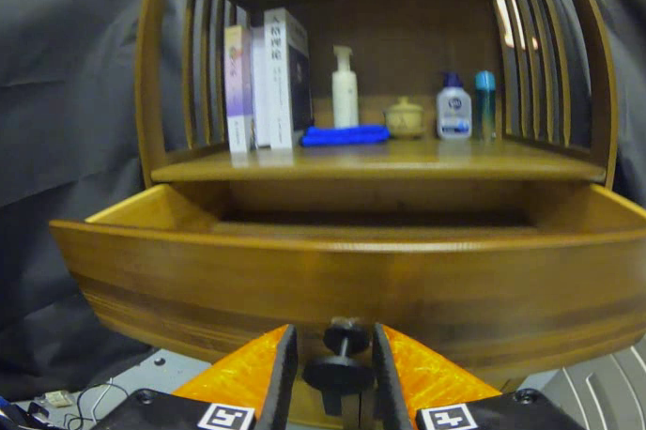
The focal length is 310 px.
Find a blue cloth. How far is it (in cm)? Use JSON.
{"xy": [346, 136], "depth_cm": 44.6}
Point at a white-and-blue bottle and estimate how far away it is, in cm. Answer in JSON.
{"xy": [453, 108], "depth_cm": 47.3}
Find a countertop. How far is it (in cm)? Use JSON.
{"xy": [382, 161], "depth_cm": 29.4}
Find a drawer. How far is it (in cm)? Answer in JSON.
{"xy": [382, 275], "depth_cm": 14.4}
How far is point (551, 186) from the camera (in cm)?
32.6
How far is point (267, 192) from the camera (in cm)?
46.6
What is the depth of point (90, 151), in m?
0.63
